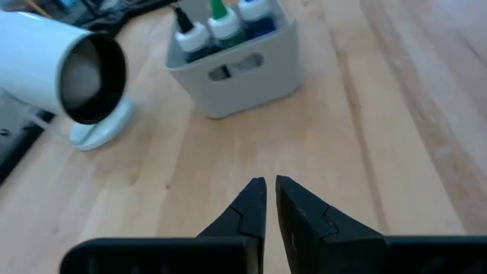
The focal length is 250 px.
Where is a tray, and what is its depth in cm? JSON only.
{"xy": [232, 80], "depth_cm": 25.0}
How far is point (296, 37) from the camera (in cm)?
23.1
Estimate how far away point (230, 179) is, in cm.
23.4
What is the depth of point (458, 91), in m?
0.212
